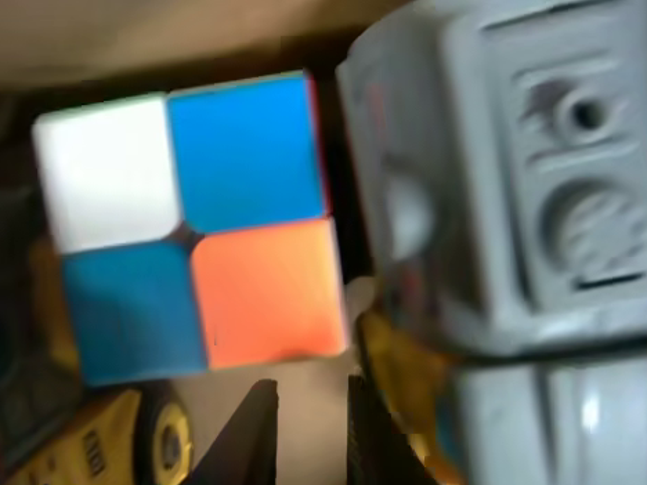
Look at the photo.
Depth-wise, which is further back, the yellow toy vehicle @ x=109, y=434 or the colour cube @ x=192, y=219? yellow toy vehicle
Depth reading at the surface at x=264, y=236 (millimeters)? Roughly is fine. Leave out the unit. 78
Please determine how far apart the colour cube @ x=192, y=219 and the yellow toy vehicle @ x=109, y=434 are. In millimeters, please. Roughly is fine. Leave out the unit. 57
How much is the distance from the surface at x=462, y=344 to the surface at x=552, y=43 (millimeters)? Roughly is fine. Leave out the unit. 41
